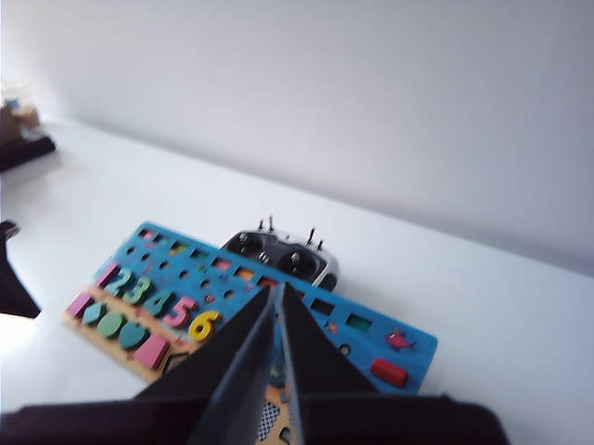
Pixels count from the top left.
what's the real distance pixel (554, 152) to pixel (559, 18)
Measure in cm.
15.8 cm

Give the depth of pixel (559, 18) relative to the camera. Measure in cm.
45.3 cm

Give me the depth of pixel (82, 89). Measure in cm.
106.9 cm

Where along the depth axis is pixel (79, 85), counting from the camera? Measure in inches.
42.0 in

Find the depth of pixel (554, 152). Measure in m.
0.530 m

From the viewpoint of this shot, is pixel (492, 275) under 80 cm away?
Yes

